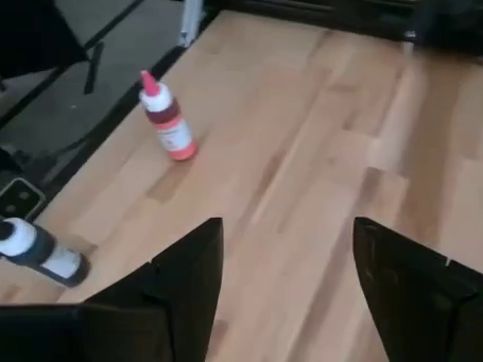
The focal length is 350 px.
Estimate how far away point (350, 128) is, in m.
0.40
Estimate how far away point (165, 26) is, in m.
2.02
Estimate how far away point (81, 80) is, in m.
1.83
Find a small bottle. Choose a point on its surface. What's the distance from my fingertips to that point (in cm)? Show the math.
Where the fingertips would meet: pixel (292, 230), depth ≈ 10.9 cm
Small bottle: pixel (160, 103), depth ≈ 33.7 cm
Ahead = object depth − fingertip depth = 33.7 − 10.9 = 22.8 cm
Right of the fingertips ≈ -10.7 cm
Down from the fingertips ≈ -8.5 cm
Distance = √(ahead² + right² + down²) = √(22.8² + (-10.7)² + (-8.5)²) = 26.6 cm
